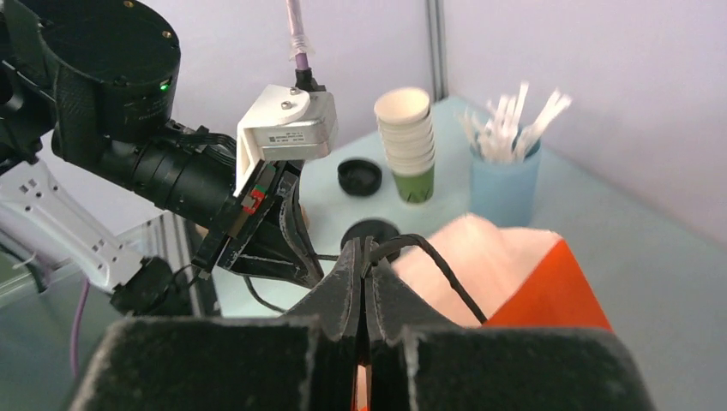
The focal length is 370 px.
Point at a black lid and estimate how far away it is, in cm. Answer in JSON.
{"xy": [359, 171], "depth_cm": 78.3}
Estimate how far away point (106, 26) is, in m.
0.174
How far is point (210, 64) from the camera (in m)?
0.727
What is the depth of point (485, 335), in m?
0.033
